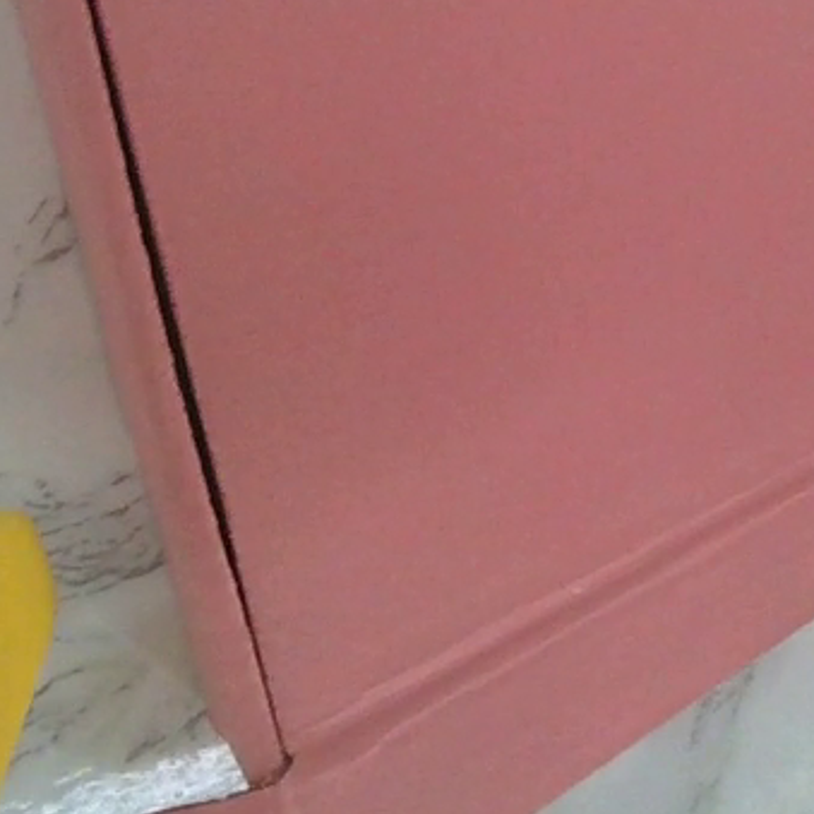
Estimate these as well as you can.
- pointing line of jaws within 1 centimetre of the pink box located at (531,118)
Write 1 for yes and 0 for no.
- 0
